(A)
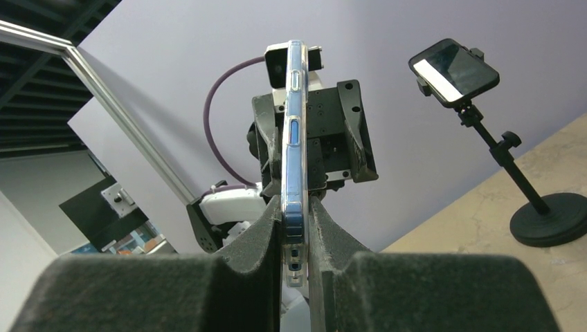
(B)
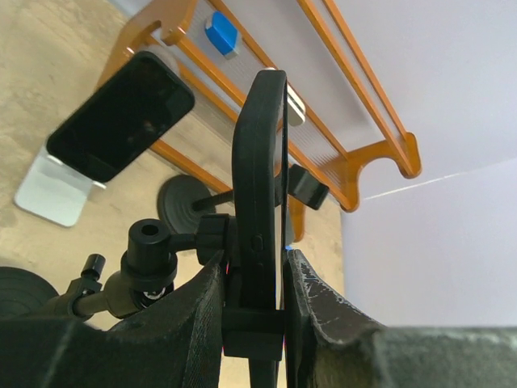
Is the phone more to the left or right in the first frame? right
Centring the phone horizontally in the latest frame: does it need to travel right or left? right
